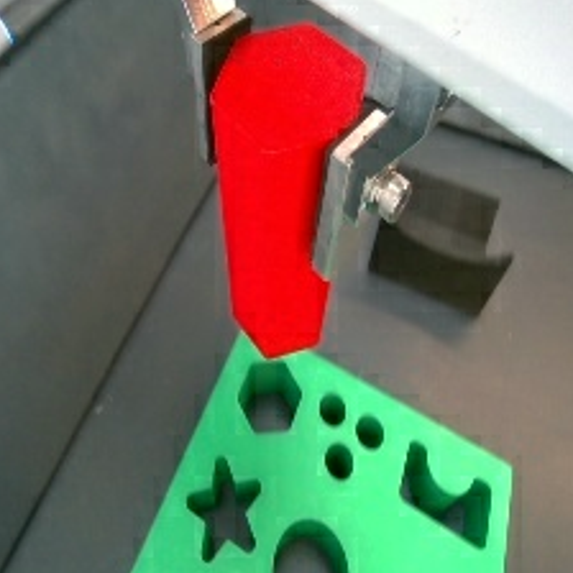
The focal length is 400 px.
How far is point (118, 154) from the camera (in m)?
0.425
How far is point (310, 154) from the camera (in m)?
0.117
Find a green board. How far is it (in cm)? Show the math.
Position in the image: (400, 505)
Endpoints: (180, 466), (507, 466)
Span in pixels = 507 − 180 = 327 px
Physical span ≈ 25.1 cm
Depth = focal length × physical span ÷ span in pixels = 400 × 25.1 ÷ 327 = 30.7 cm
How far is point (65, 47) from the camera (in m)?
0.398
